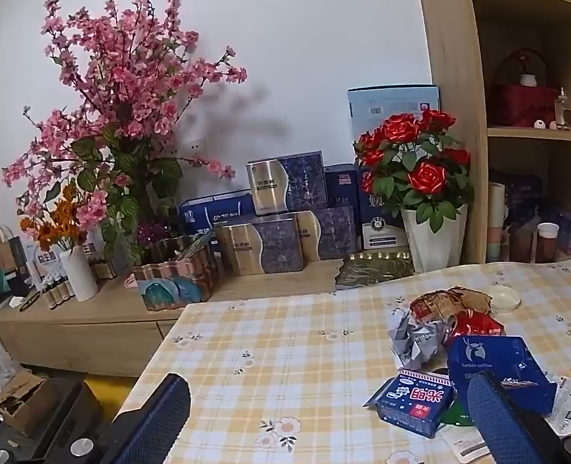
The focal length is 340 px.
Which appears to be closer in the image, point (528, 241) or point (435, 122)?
point (435, 122)

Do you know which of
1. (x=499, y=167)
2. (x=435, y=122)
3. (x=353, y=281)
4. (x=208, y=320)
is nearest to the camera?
(x=435, y=122)

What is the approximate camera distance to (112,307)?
1027 mm

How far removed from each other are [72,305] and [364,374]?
1.119 meters

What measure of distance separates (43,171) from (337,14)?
1004mm

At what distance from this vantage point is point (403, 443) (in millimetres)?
369

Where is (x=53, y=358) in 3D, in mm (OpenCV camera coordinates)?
(-980, 472, 1116)

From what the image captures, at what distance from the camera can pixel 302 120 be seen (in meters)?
1.080

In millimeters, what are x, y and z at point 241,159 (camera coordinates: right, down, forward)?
(-153, -250, 1158)

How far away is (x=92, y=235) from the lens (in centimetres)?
122.3

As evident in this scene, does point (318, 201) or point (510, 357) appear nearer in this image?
point (510, 357)

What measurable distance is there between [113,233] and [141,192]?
0.184 metres

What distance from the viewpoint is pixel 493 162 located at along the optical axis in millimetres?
971

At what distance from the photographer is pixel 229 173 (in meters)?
1.032

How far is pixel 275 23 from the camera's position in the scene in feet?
3.232

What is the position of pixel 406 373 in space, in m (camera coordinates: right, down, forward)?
(0.173, 0.202, 0.444)

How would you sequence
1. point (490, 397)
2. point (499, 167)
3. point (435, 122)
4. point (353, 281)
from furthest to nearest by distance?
point (499, 167) → point (353, 281) → point (435, 122) → point (490, 397)

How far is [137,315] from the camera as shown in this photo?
954mm

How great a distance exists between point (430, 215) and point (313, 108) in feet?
1.861

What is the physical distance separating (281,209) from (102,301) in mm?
715

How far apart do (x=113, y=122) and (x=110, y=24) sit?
0.341 meters

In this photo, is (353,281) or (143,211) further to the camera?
(143,211)

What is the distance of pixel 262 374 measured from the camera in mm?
561
